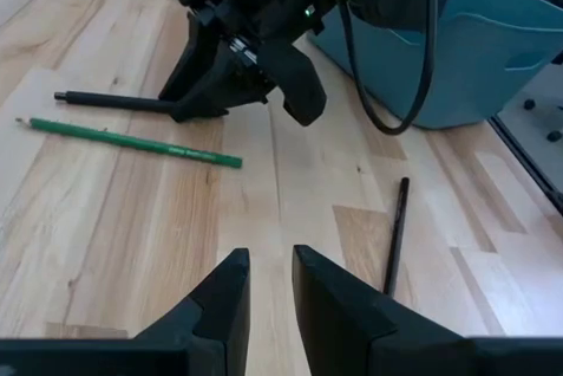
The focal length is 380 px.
How much do the fingers need to go left or right to get in line with the green pencil at <45, 125>? 0.153 m to the left, approximately.
From the fingertips, how far forward (along the gripper axis) is the green pencil at <45, 125>? Approx. 0.191 m.
Tell me if the teal bin at <504, 32> is further right than the fingers. (Y/N) Y
up or down in the picture so the gripper points at the teal bin at <504, 32> I'd say up.
